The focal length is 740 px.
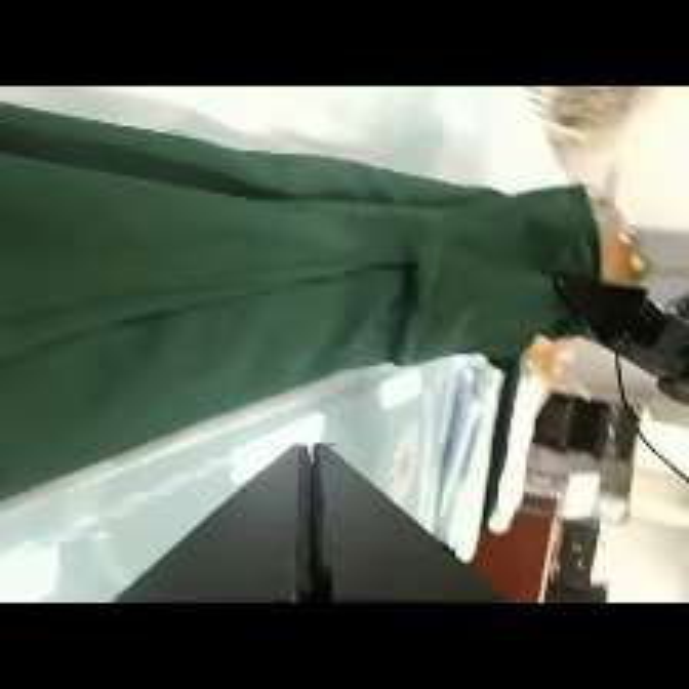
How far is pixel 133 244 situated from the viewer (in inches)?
11.51

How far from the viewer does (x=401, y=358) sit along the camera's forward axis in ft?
1.951

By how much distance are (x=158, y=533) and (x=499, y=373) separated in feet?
2.955

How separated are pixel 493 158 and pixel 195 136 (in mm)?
679

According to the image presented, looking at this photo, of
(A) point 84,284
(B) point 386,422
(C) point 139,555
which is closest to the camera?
(A) point 84,284

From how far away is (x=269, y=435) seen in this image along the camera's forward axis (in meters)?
0.485

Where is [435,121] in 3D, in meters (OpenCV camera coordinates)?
(0.104, -0.214, 0.671)

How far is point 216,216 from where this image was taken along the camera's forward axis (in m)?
0.339

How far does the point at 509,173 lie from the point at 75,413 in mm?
889

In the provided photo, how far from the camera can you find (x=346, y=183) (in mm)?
456

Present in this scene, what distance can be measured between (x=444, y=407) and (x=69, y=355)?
74.8cm

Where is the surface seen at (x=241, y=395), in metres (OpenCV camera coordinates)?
(-0.044, 0.022, 0.414)

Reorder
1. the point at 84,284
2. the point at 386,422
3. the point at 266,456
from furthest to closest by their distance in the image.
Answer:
the point at 386,422 > the point at 266,456 > the point at 84,284

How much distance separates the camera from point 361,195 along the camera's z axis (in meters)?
0.479

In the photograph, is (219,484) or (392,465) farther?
(392,465)

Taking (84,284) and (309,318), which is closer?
(84,284)

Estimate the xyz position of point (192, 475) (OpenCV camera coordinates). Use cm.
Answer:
(-7.0, 6.5, 40.3)

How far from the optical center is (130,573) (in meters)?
0.365

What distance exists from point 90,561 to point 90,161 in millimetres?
177

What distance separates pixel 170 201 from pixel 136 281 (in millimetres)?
38

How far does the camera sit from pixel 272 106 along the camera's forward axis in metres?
0.395

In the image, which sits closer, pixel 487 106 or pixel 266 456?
pixel 266 456

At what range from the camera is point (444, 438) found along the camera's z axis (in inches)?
39.83
